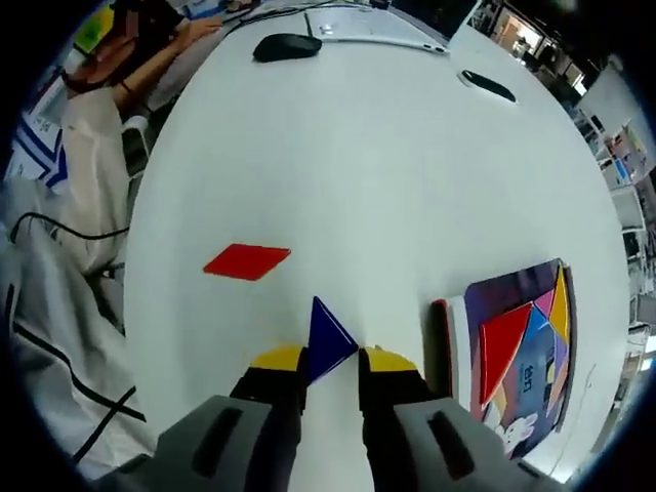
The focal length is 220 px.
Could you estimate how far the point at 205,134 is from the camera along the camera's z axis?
170 millimetres

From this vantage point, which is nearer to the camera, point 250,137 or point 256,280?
point 256,280

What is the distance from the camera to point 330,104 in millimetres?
179

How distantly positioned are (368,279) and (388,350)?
0.048 metres

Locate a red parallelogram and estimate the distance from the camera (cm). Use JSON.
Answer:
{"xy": [246, 260], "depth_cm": 13.7}

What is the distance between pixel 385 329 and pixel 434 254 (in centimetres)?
6.1

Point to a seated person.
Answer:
(87, 123)

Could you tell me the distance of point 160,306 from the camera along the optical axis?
125 mm

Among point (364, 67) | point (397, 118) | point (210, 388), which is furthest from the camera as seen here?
point (364, 67)

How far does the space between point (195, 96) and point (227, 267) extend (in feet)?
0.825

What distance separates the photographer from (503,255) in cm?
13.9

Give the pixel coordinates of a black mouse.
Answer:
(287, 46)

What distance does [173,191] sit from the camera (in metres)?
0.152

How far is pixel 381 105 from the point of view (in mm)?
181

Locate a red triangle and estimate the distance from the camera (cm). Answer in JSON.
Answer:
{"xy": [502, 343], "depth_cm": 10.2}

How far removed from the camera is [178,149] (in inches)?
6.55

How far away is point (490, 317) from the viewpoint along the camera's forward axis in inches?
4.27

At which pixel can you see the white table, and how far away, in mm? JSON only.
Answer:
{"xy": [347, 174], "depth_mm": 155}

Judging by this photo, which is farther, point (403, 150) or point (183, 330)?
point (403, 150)

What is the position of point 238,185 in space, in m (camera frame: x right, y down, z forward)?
(-0.073, -0.049, 0.153)

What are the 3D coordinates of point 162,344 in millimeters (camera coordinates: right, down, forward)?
(-132, 76, 117)

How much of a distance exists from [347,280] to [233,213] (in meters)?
0.095

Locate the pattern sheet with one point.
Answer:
(538, 404)
